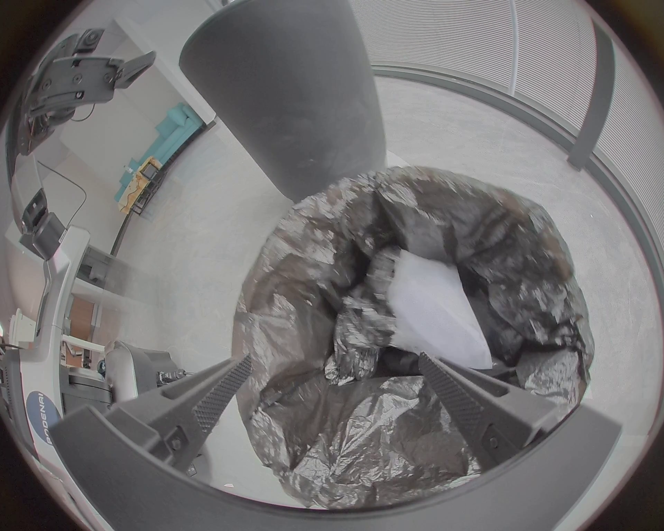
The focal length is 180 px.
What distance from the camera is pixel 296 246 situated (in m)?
0.13

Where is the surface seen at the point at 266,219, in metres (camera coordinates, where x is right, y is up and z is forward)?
(-0.205, 0.146, 0.539)

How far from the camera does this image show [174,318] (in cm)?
53.0

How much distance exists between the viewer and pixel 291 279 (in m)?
0.13

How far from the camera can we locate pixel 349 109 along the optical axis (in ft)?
0.75

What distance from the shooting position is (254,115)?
0.687ft

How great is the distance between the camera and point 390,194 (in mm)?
115

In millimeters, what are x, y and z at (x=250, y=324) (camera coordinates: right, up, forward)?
(-57, -41, 116)

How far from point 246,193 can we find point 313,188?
1.429 feet

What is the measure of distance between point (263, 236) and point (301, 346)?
447 millimetres

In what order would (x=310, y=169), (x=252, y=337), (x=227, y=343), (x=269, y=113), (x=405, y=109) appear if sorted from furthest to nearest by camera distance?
1. (x=405, y=109)
2. (x=227, y=343)
3. (x=310, y=169)
4. (x=269, y=113)
5. (x=252, y=337)

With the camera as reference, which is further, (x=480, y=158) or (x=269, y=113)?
(x=480, y=158)

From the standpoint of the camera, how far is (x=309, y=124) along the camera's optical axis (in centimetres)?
23.2

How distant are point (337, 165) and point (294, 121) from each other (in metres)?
0.11

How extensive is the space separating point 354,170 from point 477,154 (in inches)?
15.38

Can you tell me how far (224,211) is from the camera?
65.8 cm

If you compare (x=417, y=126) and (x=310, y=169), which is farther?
(x=417, y=126)

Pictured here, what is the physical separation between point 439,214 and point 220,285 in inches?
22.98

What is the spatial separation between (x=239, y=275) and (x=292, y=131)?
40.3 centimetres

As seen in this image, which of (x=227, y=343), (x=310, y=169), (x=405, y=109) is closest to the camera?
(x=310, y=169)

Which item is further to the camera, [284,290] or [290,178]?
[290,178]

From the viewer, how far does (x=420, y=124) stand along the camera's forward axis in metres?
0.48

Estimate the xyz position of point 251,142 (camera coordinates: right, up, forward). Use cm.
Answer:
(-14.4, 22.3, 26.9)
